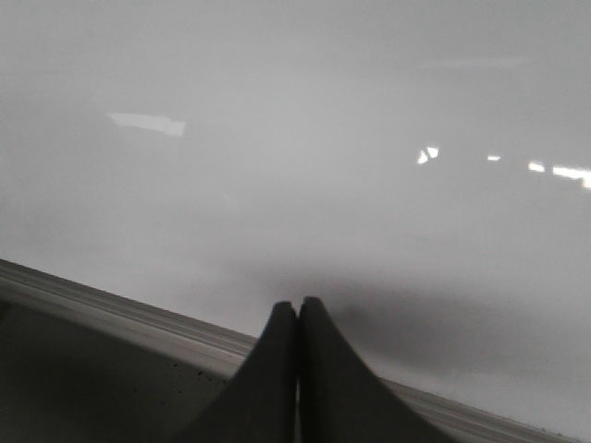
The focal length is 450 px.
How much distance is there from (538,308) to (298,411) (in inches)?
3.66

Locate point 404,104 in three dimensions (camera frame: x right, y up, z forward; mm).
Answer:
(34, 34, 145)

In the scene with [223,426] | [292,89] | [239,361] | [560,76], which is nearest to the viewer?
[223,426]

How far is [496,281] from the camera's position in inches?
5.97

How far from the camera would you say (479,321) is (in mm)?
157

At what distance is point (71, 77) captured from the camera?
182mm

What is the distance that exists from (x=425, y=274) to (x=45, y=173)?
6.48 inches

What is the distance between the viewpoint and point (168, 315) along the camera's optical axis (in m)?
0.186

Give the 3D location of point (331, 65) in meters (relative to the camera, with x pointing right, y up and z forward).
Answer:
(0.011, 0.048, 0.148)

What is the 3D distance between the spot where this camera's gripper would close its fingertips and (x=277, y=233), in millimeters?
61

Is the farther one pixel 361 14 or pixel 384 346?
pixel 384 346

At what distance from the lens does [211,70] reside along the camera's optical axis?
162 mm

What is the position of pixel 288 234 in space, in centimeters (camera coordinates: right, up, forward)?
(-0.4, -0.9, 17.1)

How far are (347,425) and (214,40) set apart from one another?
135 millimetres

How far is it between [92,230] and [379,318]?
12.8 centimetres

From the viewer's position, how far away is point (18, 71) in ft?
0.618

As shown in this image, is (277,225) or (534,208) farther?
(277,225)

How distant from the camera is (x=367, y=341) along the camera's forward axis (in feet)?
0.564

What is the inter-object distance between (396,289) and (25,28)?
0.178 m

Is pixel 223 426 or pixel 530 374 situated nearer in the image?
pixel 223 426

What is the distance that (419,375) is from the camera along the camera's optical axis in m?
0.167

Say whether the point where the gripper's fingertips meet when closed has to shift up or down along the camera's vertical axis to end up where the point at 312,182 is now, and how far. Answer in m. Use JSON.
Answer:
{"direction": "up", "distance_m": 0.043}

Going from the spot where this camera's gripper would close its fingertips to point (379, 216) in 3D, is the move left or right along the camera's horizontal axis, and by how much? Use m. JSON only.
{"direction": "right", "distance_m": 0.028}

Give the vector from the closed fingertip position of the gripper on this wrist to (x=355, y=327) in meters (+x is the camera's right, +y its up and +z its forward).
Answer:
(0.021, -0.012, 0.055)

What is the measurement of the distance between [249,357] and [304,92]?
97mm

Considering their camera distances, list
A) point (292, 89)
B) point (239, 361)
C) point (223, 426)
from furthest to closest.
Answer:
1. point (239, 361)
2. point (292, 89)
3. point (223, 426)

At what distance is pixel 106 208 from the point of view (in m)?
0.194
